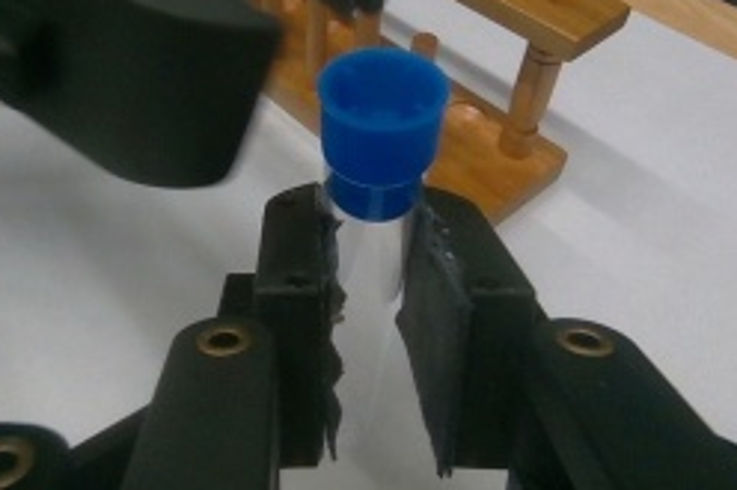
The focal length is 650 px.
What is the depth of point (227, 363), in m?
0.066
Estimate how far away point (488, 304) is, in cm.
7.3
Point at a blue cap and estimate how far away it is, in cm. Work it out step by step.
Pixel: (384, 84)
Edge pixels: (383, 49), (383, 218)
Apparent span = 218 − 49 = 169 px
Actual span ≈ 1.9 cm
Depth = focal length × actual span / apparent span = 650 × 1.9 / 169 = 7.3 cm
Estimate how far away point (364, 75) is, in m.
0.069
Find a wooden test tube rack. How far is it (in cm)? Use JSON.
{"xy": [497, 164], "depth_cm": 27.2}
